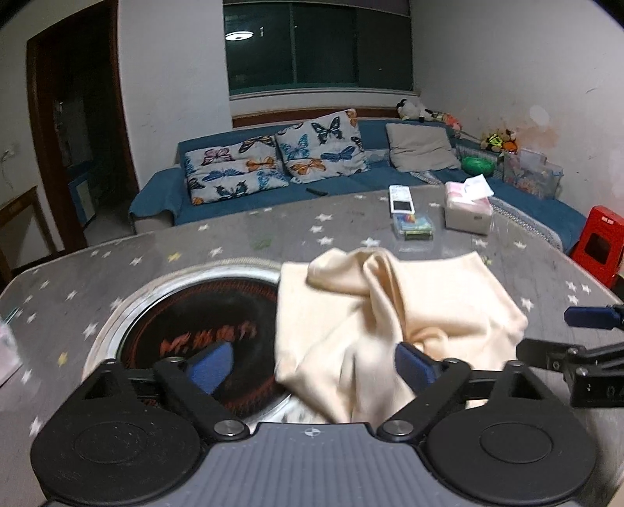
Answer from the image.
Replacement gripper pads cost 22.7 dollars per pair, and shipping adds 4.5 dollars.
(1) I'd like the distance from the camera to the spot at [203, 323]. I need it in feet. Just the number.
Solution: 1.0
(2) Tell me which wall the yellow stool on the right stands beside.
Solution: The stool-like item on the right is red, not yellow, and it's near the right-hand wall.
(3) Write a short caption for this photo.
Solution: Robot gripper facing a cloth-strewn living room table
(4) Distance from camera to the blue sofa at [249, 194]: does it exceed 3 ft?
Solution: yes
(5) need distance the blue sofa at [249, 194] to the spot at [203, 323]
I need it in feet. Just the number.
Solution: 4.6
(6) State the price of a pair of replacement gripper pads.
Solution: A pair of replacement gripper pads costs 22.7 dollars.
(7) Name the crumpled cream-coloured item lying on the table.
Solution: A piece of cloth
